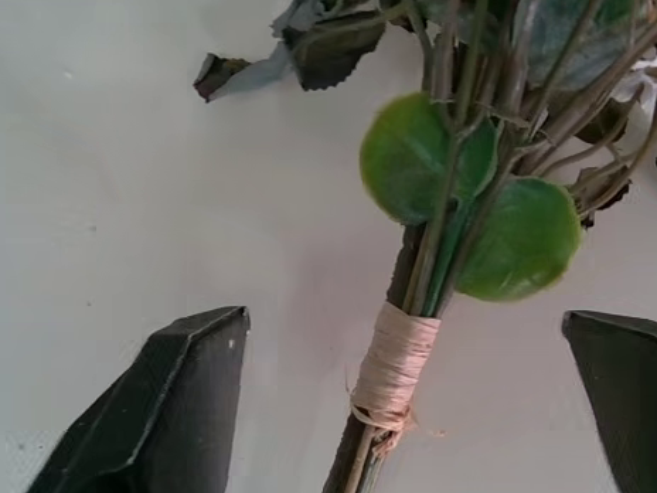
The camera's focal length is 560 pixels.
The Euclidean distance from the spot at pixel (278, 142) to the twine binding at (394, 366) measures 67 millimeters.
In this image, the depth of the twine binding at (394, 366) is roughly 112 millimeters.
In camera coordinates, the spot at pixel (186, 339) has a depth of 77 millimeters.
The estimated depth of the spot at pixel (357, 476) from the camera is 113 millimeters.
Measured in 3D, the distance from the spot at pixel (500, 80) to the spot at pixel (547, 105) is 14 millimeters.
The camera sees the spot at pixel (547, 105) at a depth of 114 millimeters.
